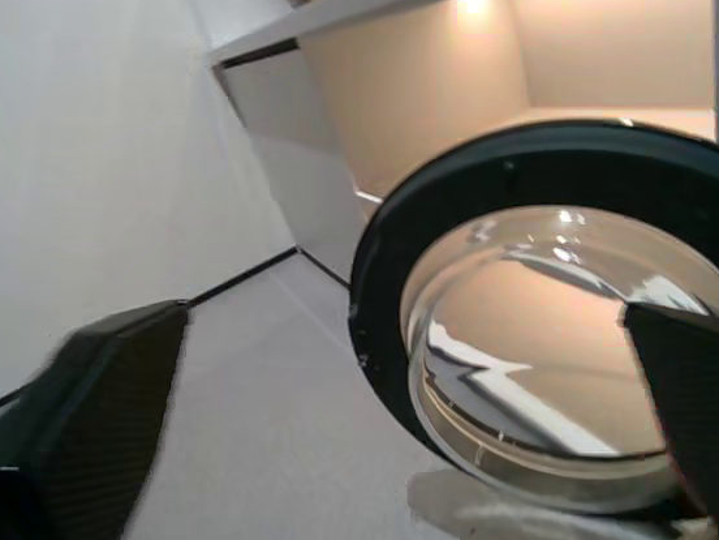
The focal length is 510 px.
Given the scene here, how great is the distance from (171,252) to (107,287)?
229mm

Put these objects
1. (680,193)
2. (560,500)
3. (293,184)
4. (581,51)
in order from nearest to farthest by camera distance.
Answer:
1. (680,193)
2. (560,500)
3. (581,51)
4. (293,184)

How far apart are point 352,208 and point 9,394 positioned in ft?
4.247

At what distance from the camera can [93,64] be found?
1433mm

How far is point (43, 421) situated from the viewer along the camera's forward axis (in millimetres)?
65

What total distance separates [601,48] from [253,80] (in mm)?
808

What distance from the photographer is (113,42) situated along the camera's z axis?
1.440m

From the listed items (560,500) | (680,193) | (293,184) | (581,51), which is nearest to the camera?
(680,193)

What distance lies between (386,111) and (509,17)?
370 millimetres

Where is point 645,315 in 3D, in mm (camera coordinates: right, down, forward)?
(58, 9, 105)

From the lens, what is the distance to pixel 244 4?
1566mm

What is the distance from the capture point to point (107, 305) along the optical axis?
1.656 m

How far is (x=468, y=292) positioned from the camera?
44.0 centimetres

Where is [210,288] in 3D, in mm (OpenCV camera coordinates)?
(-529, 67, 1801)

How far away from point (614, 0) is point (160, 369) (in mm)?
1066

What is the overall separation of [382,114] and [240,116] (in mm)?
788

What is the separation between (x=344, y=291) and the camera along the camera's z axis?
1.546 m

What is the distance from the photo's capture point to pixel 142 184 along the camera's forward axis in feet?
5.227

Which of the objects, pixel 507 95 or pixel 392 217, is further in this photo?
pixel 507 95

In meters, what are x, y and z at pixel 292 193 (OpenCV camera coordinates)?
(-0.203, -0.231, 1.545)

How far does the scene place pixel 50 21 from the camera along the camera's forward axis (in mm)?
1355

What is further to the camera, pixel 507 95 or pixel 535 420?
pixel 507 95
